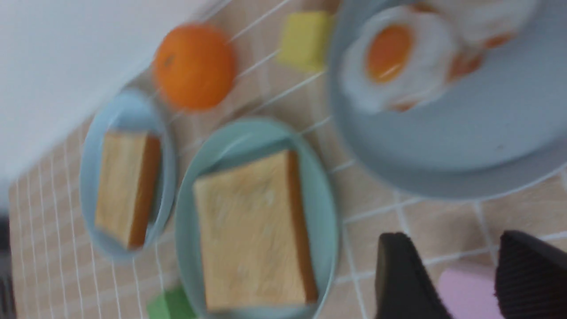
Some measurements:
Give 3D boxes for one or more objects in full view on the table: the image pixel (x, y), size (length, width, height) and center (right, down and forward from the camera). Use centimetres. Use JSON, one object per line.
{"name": "yellow block", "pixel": [305, 36], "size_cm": [4.1, 3.1, 3.4], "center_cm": [2.2, -8.9, 31.0]}

